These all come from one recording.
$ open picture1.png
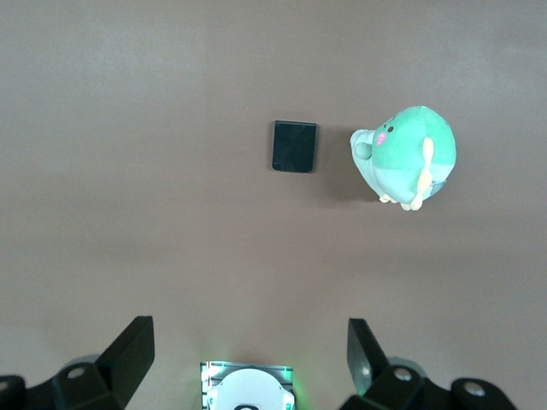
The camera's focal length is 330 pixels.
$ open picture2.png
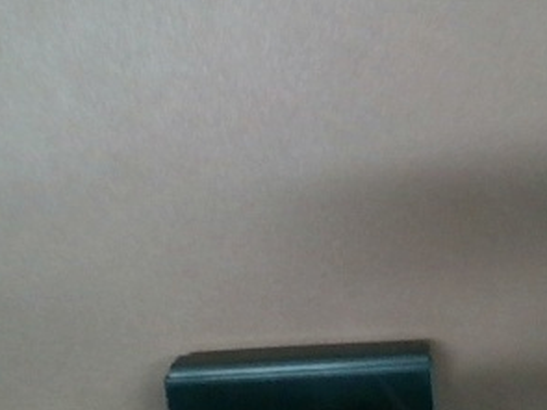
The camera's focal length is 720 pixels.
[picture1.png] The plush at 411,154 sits 15.8 inches from the camera.
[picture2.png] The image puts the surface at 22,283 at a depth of 8.5 inches.
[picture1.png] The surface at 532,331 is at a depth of 25.8 inches.
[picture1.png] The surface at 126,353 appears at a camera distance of 4.8 inches.
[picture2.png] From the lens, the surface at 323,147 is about 7.8 inches away.
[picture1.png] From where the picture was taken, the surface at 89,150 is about 23.3 inches away.
